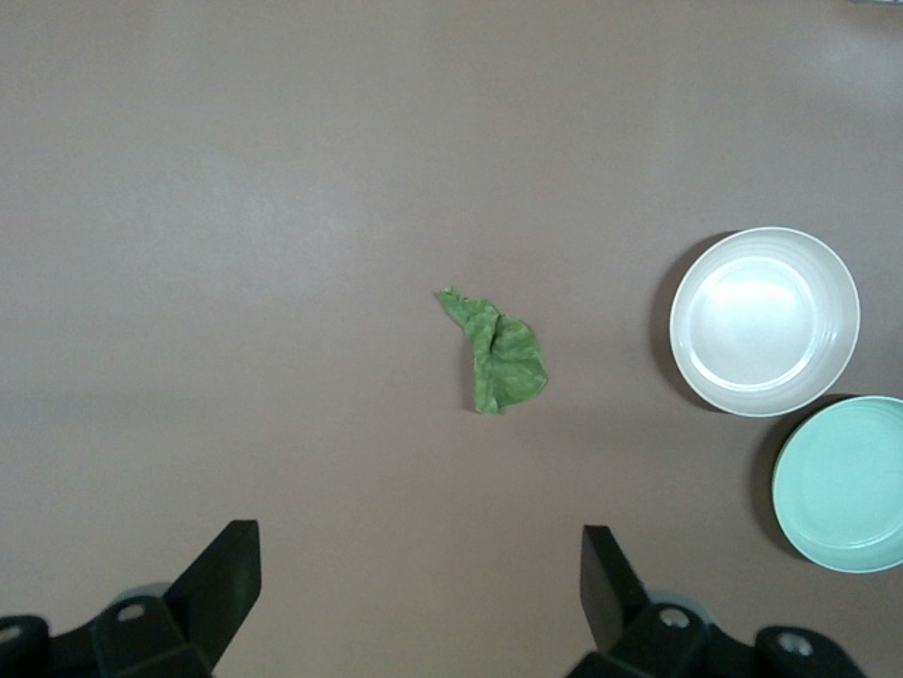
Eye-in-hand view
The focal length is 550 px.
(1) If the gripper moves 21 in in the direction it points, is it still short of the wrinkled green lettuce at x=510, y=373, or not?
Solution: No
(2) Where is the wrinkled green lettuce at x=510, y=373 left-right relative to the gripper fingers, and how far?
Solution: 3 in right, more or less.
